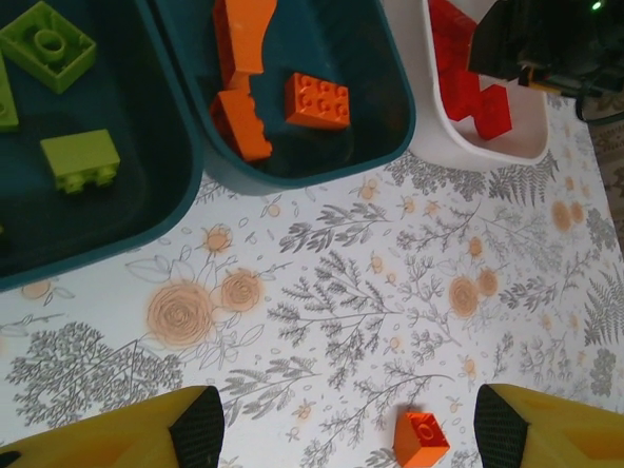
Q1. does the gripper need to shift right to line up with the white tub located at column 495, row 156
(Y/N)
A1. Y.

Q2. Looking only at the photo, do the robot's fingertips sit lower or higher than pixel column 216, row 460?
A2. The robot's fingertips are higher in the photo.

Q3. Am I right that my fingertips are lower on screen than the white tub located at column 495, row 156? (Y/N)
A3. Y.

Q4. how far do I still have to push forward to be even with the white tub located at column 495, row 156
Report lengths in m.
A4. Along the tool axis, the white tub located at column 495, row 156 sits beyond the tool tip by 0.283 metres.

